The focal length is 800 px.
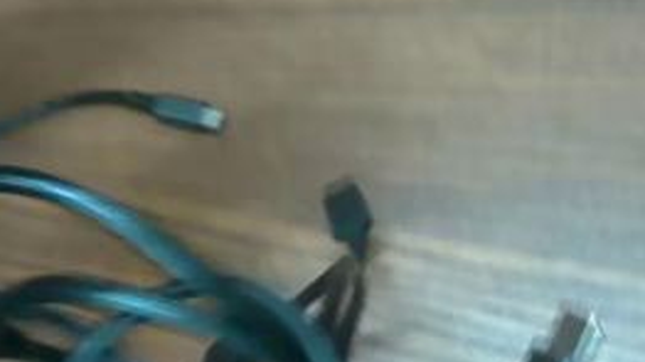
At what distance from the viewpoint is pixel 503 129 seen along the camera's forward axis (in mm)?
301

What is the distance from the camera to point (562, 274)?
0.892 feet

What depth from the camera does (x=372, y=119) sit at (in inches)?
12.40

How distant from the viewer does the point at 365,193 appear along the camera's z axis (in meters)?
0.302

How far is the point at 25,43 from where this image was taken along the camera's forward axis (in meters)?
0.372

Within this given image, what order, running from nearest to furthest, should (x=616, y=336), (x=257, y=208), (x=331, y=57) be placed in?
(x=616, y=336), (x=257, y=208), (x=331, y=57)

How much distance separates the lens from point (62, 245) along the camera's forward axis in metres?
0.322

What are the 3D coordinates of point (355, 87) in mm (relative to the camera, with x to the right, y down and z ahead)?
(14, -37, 324)

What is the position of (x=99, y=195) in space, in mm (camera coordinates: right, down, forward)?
(-88, 6, 324)

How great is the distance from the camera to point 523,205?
286 mm

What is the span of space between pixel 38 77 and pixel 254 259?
139 mm

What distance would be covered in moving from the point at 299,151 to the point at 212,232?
0.046 metres

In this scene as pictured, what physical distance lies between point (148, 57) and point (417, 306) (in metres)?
0.163

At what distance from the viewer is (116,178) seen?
330mm

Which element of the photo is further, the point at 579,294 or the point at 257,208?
the point at 257,208

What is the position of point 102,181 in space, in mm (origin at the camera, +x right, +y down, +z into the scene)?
(-89, 0, 331)

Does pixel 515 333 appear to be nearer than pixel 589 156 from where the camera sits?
Yes

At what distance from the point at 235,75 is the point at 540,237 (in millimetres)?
143

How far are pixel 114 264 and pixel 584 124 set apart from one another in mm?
187

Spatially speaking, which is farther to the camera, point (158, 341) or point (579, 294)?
point (158, 341)

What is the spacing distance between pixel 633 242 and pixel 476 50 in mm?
99

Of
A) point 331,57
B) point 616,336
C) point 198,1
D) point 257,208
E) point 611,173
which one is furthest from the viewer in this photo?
point 198,1

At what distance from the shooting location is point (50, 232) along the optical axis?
32.6 centimetres
